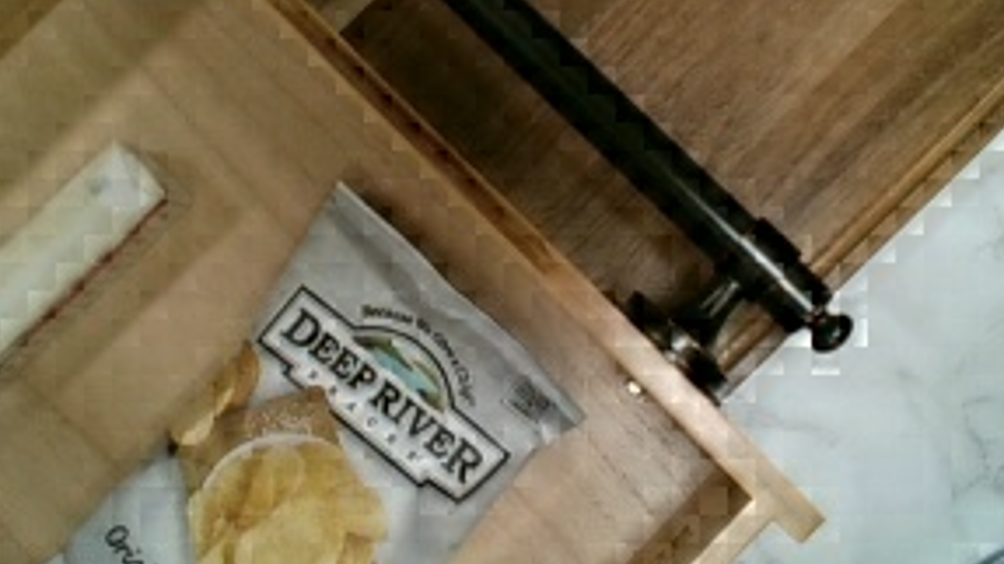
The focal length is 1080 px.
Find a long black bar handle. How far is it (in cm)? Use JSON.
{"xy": [547, 68], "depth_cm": 38.6}
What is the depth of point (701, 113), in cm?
45.1
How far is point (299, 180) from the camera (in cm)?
44.4
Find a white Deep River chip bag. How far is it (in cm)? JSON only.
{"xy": [334, 471], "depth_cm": 39.1}
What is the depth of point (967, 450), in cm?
43.2
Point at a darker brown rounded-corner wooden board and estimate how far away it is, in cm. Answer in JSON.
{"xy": [862, 47], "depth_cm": 45.0}
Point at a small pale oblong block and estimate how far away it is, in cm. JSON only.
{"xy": [33, 274], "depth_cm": 40.8}
